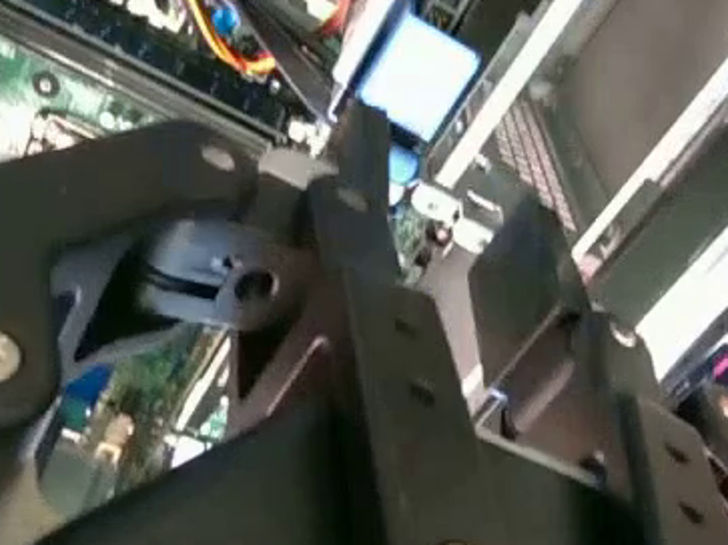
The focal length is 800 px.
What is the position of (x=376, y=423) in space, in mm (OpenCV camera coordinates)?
(1, 14, 75)

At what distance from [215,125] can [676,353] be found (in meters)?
0.28

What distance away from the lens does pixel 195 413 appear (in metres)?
0.36

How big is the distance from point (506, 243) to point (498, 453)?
6.5 centimetres

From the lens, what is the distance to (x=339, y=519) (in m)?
0.07

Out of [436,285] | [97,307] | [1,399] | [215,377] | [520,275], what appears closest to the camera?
[1,399]

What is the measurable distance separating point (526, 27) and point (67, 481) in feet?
1.08

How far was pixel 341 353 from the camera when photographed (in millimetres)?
86

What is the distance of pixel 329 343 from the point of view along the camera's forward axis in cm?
9.0

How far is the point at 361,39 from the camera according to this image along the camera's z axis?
0.673 feet

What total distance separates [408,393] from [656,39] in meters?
0.24

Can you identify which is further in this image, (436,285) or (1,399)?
(436,285)

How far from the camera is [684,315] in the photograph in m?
0.43

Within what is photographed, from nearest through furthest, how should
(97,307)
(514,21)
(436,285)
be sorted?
(97,307), (514,21), (436,285)

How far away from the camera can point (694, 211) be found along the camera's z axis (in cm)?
19.7

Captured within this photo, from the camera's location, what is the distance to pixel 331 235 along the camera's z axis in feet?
0.34

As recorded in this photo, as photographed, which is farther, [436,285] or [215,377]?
[436,285]

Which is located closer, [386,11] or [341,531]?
[341,531]

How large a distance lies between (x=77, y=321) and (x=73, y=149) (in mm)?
21

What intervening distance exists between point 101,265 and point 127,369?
1.222ft

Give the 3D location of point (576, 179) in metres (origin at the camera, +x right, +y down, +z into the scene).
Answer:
(0.076, -0.033, 0.282)

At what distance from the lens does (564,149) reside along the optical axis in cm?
30.5

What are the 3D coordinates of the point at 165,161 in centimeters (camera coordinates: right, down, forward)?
(-2.5, -1.4, 10.2)
